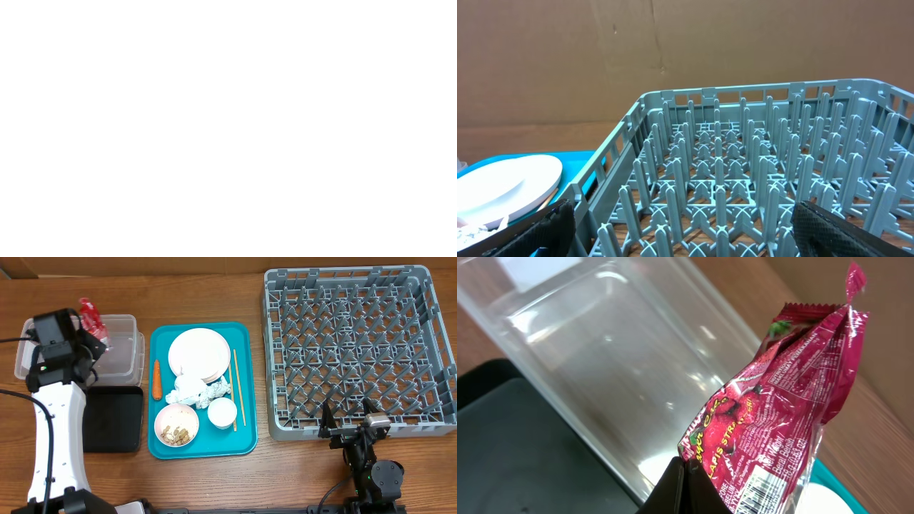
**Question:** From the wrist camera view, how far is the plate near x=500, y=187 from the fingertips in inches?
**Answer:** 15.0

